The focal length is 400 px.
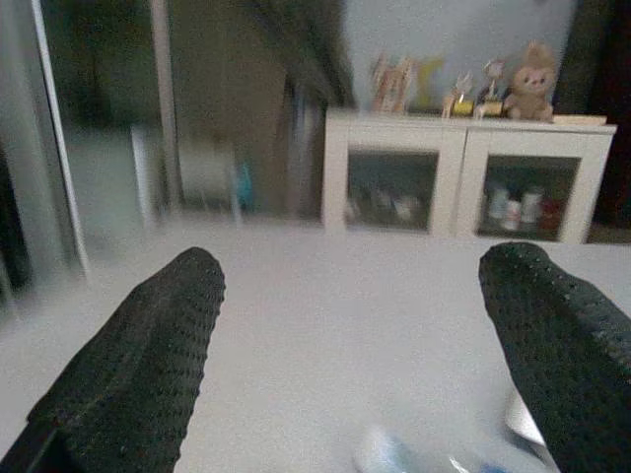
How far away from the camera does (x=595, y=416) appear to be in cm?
6.3

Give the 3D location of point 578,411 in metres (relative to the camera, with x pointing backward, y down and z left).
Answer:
(-0.066, 0.029, -0.043)

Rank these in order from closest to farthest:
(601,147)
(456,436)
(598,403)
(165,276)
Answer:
(598,403)
(165,276)
(456,436)
(601,147)

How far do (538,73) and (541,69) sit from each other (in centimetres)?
1.4

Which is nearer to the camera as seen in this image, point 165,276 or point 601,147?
point 165,276

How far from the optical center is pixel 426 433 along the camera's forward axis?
0.942 ft

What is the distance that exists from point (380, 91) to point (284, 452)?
108.8 cm

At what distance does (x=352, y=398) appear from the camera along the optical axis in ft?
1.052

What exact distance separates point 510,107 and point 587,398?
4.339 feet

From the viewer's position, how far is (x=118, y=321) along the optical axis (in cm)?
6.9

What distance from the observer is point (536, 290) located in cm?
7.9

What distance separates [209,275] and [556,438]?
77 millimetres

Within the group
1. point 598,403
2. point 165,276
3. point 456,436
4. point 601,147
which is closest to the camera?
point 598,403

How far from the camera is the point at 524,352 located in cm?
8.2

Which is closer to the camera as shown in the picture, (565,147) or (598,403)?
(598,403)

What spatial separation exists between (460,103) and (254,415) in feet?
3.711

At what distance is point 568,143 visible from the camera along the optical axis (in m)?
0.979

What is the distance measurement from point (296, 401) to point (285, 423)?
0.023m

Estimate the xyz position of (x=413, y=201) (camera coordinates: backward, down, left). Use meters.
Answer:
(-1.065, -0.085, -0.249)

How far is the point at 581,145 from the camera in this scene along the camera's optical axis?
978mm

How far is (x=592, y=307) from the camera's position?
0.068 m

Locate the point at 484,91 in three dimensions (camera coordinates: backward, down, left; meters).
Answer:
(-1.221, -0.435, -0.503)

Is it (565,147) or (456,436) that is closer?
(456,436)
